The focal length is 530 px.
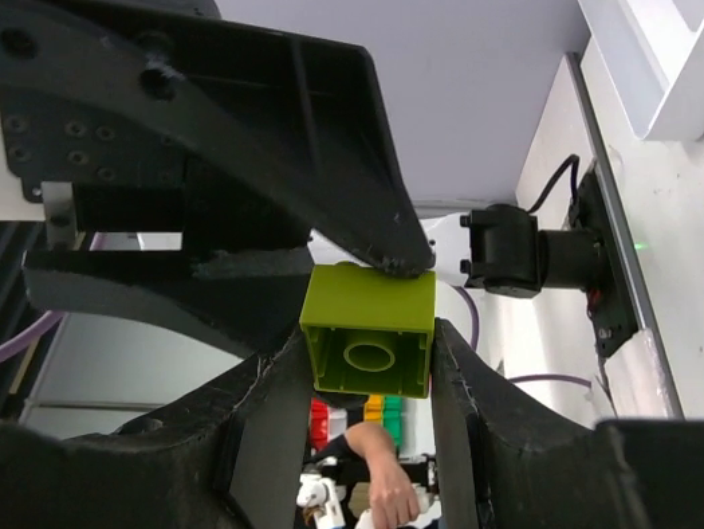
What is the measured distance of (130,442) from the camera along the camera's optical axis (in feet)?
0.207

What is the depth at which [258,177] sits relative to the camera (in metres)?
0.134

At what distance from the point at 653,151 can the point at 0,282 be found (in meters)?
2.881

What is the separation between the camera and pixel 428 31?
0.662 m

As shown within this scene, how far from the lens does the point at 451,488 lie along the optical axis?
8.2 centimetres

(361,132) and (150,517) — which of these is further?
(361,132)

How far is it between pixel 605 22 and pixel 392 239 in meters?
0.491

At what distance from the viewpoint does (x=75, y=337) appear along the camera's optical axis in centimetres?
301.8

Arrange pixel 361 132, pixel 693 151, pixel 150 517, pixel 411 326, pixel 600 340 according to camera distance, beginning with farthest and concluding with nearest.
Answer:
pixel 600 340, pixel 693 151, pixel 361 132, pixel 411 326, pixel 150 517

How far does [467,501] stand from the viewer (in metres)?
0.063

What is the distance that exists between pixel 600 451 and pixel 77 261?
0.186m

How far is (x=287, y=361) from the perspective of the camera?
110 millimetres

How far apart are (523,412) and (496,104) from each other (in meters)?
0.738

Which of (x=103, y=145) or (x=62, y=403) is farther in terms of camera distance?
(x=62, y=403)

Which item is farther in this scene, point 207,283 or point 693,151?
point 693,151

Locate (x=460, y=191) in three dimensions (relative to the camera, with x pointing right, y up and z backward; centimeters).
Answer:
(19.0, 12.7, -90.7)

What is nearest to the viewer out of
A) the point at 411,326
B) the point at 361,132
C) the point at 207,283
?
the point at 411,326

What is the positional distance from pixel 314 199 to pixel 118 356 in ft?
10.293

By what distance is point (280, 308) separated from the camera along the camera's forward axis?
0.188 metres

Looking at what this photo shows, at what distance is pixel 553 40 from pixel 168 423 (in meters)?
0.715

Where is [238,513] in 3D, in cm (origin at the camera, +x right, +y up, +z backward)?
(-1.6, -3.5, -7.4)

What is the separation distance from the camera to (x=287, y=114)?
0.152 m

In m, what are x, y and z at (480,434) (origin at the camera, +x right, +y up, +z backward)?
(0.017, -0.022, -0.069)
